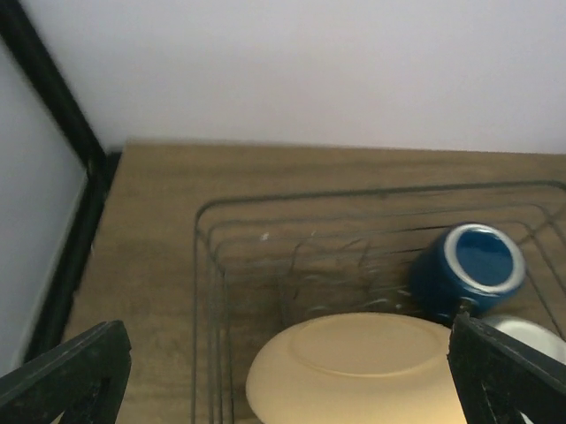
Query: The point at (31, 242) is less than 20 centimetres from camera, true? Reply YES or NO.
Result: NO.
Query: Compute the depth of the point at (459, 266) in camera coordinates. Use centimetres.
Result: 32.4 centimetres.
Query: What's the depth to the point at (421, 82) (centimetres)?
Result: 44.3 centimetres.
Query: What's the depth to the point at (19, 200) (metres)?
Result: 0.390 metres.
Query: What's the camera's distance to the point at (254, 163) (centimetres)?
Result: 50.9 centimetres.
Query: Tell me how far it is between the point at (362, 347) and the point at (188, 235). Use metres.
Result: 0.264 metres.
